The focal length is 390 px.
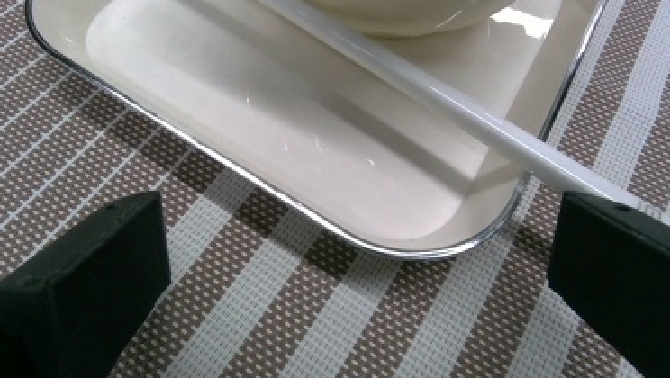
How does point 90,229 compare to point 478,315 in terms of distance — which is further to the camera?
point 478,315

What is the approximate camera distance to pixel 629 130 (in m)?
0.127

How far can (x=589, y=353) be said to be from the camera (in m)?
0.099

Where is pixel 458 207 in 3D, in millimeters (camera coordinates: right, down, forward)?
(34, 5, 110)

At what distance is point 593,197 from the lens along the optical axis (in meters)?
0.081

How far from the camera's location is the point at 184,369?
9.1 centimetres

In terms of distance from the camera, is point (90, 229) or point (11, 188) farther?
point (11, 188)

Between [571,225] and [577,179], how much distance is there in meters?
0.010

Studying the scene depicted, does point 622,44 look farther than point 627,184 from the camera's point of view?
Yes

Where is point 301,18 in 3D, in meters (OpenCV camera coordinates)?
(-0.010, -0.049, 0.111)

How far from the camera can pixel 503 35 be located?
0.451ft

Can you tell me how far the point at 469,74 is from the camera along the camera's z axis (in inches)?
5.10

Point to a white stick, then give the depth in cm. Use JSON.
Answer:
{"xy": [443, 108], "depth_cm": 10.6}

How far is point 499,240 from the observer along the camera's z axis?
11.0 cm

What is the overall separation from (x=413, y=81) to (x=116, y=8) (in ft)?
0.346

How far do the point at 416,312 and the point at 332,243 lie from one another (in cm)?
2.8

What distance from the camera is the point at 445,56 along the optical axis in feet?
0.432

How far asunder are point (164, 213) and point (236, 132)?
0.031 meters
